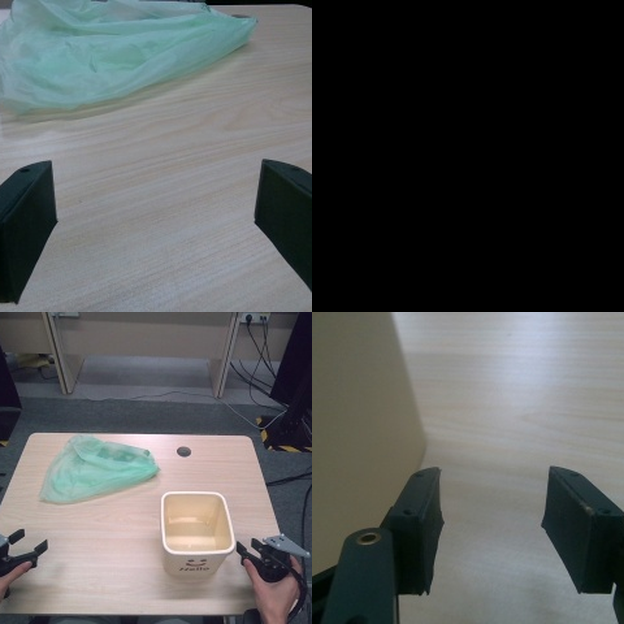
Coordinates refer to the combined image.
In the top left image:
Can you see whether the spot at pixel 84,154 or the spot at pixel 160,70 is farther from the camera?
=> the spot at pixel 160,70
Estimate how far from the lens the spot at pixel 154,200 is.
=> 18.1 cm
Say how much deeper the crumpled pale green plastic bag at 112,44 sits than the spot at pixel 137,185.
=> 10.9 cm
